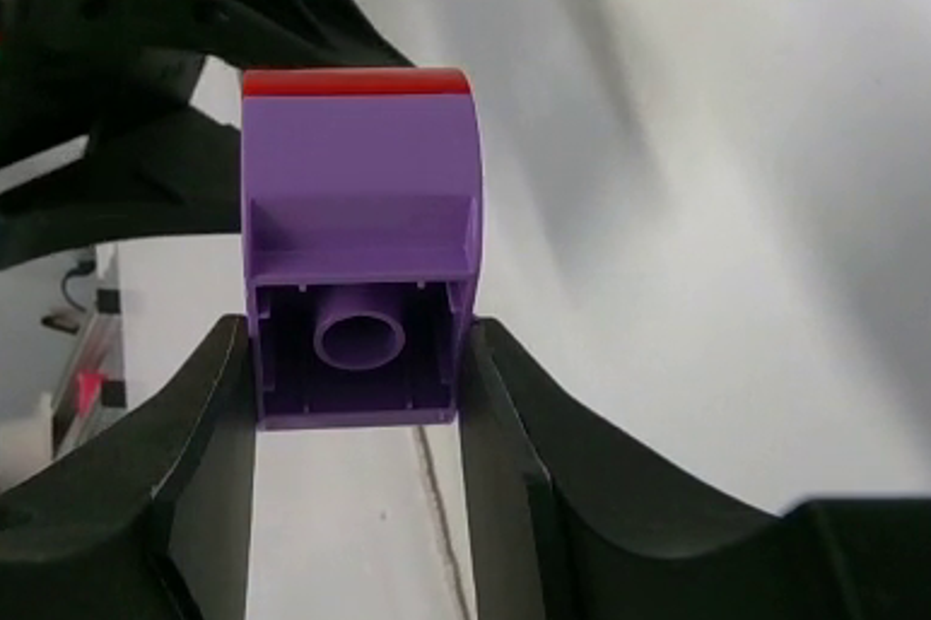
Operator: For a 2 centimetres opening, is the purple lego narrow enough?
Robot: No
